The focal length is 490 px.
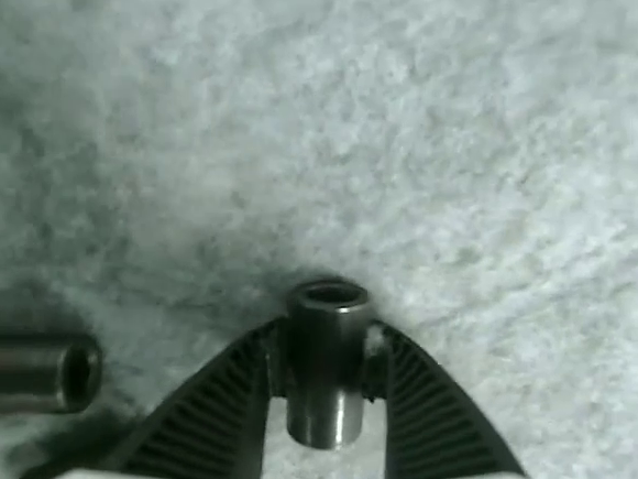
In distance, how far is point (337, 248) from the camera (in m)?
0.106

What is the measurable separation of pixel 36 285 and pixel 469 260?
95mm

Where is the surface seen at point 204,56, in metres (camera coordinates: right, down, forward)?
(-0.022, -0.035, 0.098)

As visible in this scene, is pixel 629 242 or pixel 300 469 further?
pixel 300 469

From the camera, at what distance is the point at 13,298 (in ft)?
0.380

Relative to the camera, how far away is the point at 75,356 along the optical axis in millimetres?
106

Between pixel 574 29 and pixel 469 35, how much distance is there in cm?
1.9

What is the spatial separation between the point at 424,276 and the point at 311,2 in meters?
0.059

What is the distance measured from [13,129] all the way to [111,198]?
2.4 centimetres

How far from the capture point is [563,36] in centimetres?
9.1

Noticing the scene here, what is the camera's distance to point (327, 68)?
97mm

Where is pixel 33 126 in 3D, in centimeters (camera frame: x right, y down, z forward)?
(-5.8, -2.3, 10.5)

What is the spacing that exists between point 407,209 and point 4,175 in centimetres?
8.5

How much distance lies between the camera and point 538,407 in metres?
0.111

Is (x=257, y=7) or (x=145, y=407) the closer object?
(x=257, y=7)

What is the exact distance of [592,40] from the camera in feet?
0.298

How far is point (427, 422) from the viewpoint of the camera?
0.293 feet

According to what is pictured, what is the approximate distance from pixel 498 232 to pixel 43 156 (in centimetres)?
9.6

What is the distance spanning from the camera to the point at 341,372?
0.329ft

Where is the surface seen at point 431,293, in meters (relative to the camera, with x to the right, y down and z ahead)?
(0.024, 0.012, 0.106)
